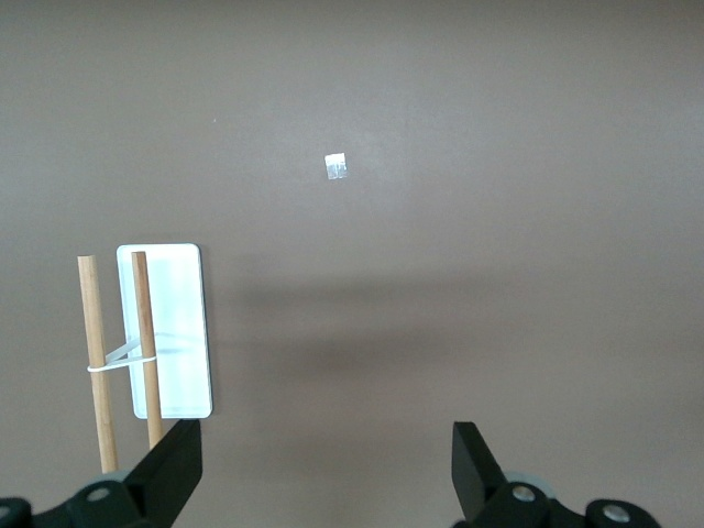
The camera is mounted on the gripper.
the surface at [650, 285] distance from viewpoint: 57.1 centimeters
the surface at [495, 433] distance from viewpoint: 60.2 centimeters
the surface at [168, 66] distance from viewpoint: 53.5 centimeters
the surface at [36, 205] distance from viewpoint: 56.0 centimeters
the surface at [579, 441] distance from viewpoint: 60.3 centimeters
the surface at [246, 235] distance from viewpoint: 56.5 centimeters
